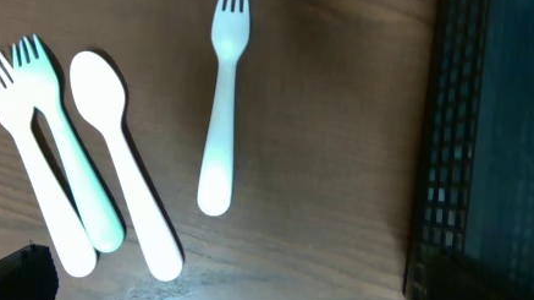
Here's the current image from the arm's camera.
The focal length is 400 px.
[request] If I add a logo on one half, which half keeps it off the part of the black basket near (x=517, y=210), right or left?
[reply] left
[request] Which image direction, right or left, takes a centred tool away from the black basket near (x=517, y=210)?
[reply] left
